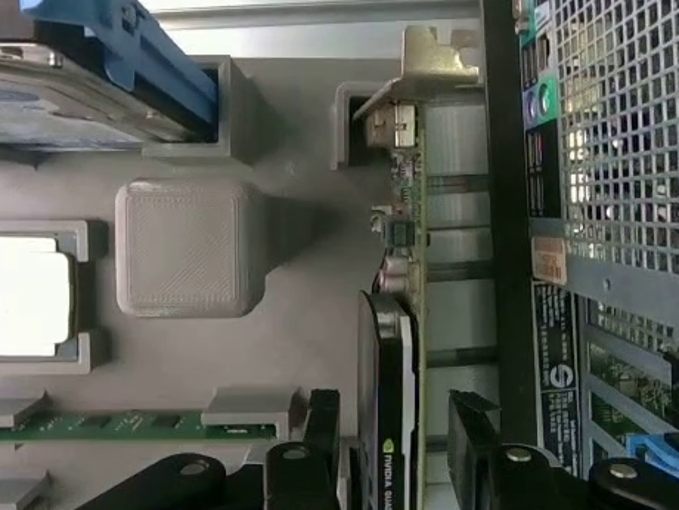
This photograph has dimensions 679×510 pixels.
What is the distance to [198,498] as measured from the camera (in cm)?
9.3

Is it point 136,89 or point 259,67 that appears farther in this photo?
point 259,67

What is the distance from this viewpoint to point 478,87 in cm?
25.6

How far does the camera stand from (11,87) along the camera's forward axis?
0.445 feet

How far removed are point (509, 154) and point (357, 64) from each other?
3.07 inches

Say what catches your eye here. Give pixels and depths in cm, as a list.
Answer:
- gpu (394, 312): 19.0 cm

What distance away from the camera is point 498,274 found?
24.8cm

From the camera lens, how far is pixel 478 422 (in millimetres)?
129

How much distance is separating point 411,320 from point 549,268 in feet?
0.234

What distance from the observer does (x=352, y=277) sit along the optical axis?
0.851 feet

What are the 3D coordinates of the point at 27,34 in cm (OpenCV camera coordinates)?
(-5.7, -4.1, 10.7)

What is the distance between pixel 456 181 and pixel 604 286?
10.0 cm

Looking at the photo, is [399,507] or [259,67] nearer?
[399,507]

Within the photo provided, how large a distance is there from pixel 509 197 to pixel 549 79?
0.054 m

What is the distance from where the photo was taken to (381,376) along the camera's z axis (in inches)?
7.36

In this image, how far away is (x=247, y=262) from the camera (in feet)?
0.401

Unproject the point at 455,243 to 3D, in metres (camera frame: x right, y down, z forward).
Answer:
(0.053, -0.006, 0.264)

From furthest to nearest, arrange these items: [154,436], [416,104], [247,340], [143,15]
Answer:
[247,340] → [154,436] → [416,104] → [143,15]
